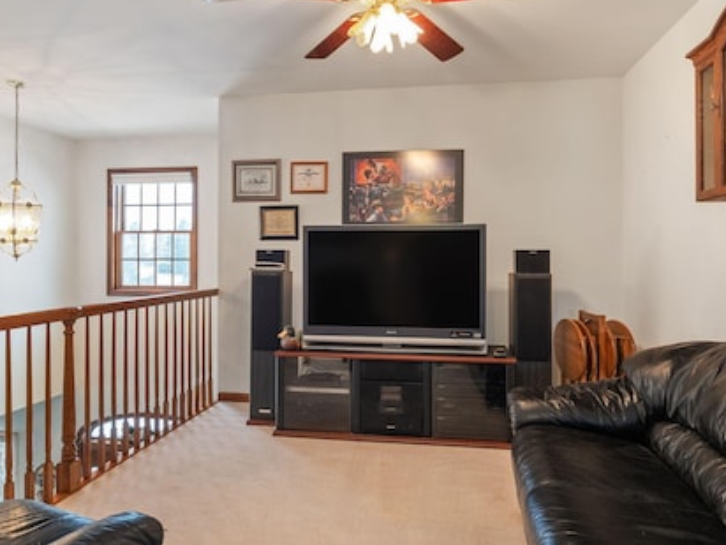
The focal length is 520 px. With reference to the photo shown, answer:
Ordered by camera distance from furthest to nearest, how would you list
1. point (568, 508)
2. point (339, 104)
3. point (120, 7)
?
point (339, 104) → point (120, 7) → point (568, 508)

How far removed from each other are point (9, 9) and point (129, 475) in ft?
8.40

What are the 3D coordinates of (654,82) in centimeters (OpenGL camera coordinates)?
(183, 120, -327)

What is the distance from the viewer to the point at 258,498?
271cm

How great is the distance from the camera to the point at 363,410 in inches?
142

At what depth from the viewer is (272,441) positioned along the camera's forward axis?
3496mm

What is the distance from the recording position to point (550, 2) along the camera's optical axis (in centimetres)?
260

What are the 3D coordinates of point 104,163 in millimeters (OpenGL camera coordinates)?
(-2921, 1244, -5809)

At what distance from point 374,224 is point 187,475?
1.94 m

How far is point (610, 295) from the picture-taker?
12.9 feet

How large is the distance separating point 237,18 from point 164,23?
42cm

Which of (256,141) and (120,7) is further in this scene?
(256,141)

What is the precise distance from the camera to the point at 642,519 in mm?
1612

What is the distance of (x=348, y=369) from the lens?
363 cm

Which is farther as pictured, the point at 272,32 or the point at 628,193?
the point at 628,193

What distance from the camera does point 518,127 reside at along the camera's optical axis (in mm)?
3960

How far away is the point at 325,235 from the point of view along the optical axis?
12.1 ft

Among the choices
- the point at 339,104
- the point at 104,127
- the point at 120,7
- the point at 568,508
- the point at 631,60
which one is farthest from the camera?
the point at 104,127

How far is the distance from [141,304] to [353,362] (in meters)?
1.45

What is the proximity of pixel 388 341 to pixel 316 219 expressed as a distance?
1.20 meters

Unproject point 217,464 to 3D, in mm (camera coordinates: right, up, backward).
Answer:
(-850, -1111, -3106)

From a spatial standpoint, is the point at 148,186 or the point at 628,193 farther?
the point at 148,186

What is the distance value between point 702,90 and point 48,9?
3294 mm
